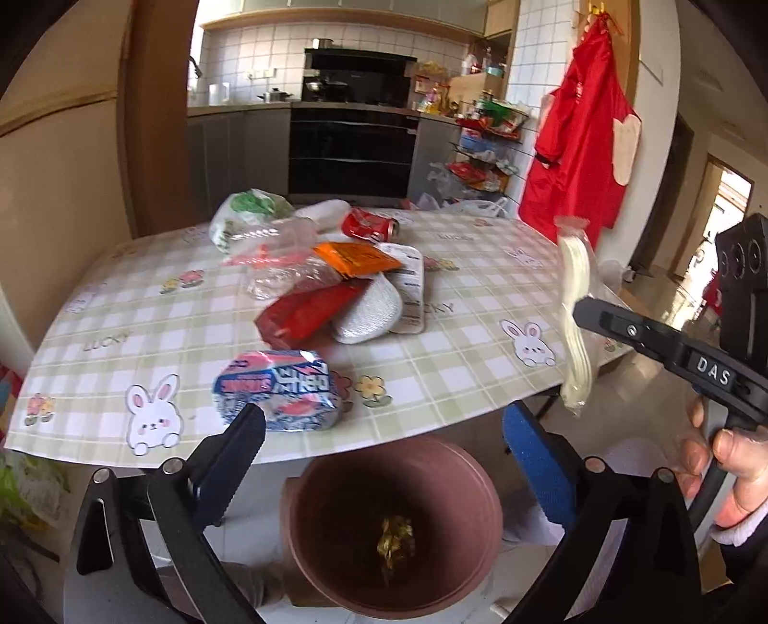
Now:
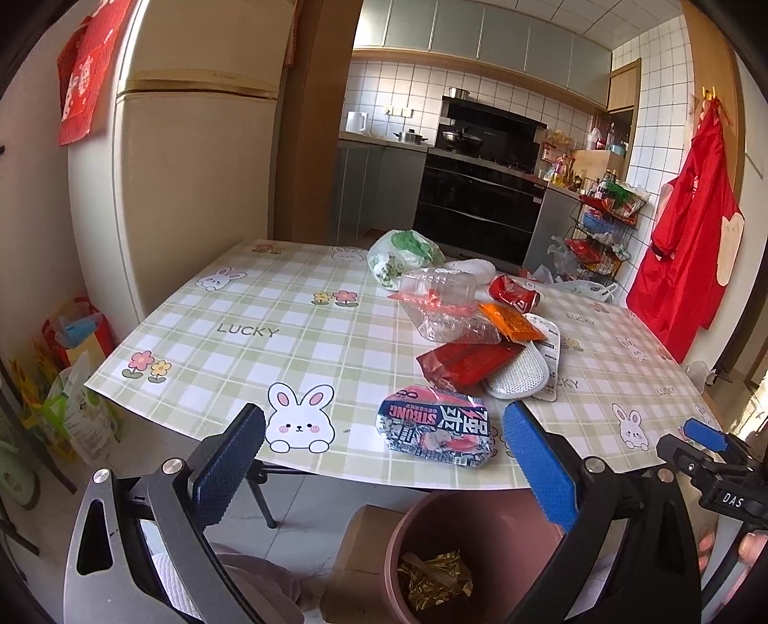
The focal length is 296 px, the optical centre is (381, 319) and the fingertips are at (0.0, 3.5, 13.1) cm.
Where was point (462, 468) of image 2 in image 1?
[310, 433]
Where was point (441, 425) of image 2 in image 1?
[276, 390]
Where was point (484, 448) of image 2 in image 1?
[325, 406]
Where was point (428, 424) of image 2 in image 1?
[262, 391]
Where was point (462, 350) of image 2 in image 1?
[294, 301]
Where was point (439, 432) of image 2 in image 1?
[275, 398]
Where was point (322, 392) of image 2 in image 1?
[169, 383]
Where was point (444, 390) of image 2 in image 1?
[277, 351]
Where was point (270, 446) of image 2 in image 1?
[133, 451]
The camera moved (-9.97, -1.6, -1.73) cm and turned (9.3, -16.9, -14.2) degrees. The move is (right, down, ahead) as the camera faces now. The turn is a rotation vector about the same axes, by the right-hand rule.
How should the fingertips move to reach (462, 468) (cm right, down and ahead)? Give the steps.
Same point in image 1: (310, 433)
Lens distortion: too large to triangulate
Depth ≈ 26.0 cm
Right of the camera ≈ 8.0 cm
Down from the camera ≈ 14.9 cm
Offset = (right, down, depth) − fingertips = (8.0, 14.9, 26.0) − (0.0, 3.5, 13.1) = (8.0, 11.4, 12.9) cm
If I closed now, would that point be between the fingertips? no
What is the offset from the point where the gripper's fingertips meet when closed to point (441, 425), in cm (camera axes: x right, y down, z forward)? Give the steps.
Same point in image 1: (276, 390)
Lens distortion: too large to triangulate
Depth ≈ 28.2 cm
Right of the camera ≈ 6.0 cm
Down from the camera ≈ 10.8 cm
Offset = (right, down, depth) − fingertips = (6.0, 10.8, 28.2) − (0.0, 3.5, 13.1) = (6.0, 7.3, 15.1) cm
If I closed now, would that point be between the fingertips? no
